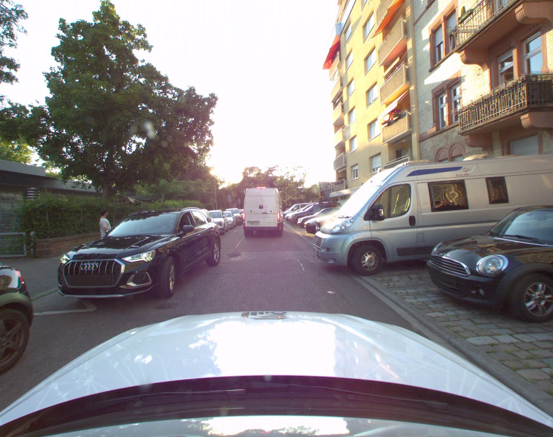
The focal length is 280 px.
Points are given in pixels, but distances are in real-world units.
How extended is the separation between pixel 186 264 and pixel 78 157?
42.7 ft

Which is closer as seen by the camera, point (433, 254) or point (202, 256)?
point (433, 254)

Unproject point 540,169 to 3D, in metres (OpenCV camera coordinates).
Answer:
(5.82, -1.10, 6.55)

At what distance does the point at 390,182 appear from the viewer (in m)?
6.46

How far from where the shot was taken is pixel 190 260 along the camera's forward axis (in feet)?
19.5

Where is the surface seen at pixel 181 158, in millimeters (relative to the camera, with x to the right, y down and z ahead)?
(-6343, -3898, 18029)

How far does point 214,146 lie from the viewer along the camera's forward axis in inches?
721

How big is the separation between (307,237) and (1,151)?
196 feet

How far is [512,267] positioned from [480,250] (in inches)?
17.0

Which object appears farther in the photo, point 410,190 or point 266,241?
point 266,241

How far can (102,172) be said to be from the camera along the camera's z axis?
14.5 meters

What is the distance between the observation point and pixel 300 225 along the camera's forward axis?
21.5m

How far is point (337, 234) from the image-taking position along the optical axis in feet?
21.5

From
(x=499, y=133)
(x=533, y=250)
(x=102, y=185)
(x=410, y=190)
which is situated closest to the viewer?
(x=533, y=250)

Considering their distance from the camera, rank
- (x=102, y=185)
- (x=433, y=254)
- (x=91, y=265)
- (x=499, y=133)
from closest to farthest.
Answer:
(x=91, y=265) → (x=433, y=254) → (x=499, y=133) → (x=102, y=185)

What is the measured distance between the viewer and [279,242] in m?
12.4

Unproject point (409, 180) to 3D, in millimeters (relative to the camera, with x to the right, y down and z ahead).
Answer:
(2944, -842, 6435)

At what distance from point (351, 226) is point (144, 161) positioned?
11826 mm

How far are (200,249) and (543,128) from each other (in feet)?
35.9

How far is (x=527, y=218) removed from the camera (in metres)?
4.46

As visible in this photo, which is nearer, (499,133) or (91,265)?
(91,265)

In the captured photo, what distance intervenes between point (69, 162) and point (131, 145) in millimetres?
4372

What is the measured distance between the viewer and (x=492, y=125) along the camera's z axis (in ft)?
34.0
